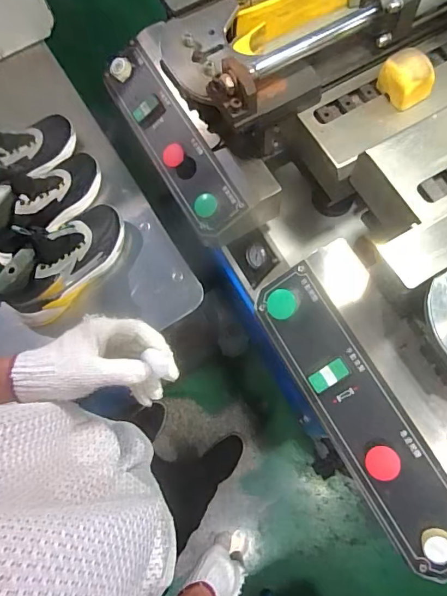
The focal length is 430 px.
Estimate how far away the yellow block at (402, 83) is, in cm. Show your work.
Edge pixels: (380, 92), (429, 59)
Physical span: about 8.7 cm
Apparent span = sqrt((429 - 380)^2 + (92 - 59)^2) = 59 px
Depth = focal length * physical span / apparent span = 430 * 8.7 / 59 = 63.4 cm
